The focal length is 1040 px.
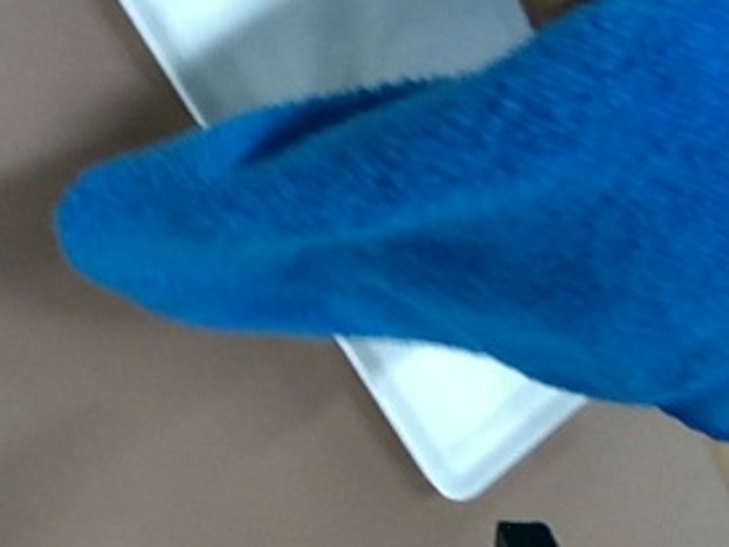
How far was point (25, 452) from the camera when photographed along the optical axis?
0.264 metres

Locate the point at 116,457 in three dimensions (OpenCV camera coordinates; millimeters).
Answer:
(-66, 49, 277)

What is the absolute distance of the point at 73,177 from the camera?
250 mm

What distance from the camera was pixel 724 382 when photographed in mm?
166

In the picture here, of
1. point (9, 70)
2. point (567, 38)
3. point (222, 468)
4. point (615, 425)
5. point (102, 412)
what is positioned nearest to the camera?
point (567, 38)

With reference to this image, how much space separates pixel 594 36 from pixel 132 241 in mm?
85

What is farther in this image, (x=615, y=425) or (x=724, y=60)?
(x=615, y=425)

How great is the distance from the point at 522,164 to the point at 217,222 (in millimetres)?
49

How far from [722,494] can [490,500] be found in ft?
0.330

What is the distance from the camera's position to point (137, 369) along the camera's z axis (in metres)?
0.272

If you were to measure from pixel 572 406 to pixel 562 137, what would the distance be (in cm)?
21.2

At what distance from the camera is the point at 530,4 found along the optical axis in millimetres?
146

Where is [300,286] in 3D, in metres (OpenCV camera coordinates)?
(-0.011, 0.002, 0.172)

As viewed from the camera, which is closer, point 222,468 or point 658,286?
point 658,286

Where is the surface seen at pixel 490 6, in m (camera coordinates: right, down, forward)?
(0.035, -0.074, 0.287)

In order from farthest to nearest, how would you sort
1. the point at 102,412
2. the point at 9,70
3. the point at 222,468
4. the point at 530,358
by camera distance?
the point at 222,468
the point at 102,412
the point at 9,70
the point at 530,358

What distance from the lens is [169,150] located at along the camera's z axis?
0.559 ft

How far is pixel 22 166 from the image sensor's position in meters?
0.243

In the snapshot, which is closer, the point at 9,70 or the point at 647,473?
the point at 9,70

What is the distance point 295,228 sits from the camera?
0.154m

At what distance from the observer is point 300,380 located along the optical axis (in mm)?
296

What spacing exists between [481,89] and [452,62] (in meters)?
0.150

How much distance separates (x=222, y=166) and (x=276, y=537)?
17.2 centimetres
